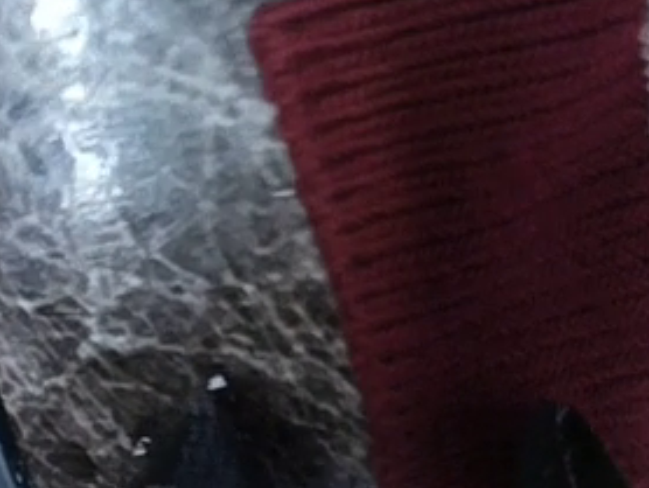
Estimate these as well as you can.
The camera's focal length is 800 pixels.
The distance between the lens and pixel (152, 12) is 8.0 cm.
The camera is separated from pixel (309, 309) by 9.2 cm.
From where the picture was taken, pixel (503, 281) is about 8.6 cm away.
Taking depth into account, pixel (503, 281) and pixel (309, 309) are 2.2 cm apart.
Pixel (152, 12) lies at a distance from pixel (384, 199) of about 3.1 cm.
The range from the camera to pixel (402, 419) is 9.0 cm.
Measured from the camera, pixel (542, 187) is 8.3 cm away.
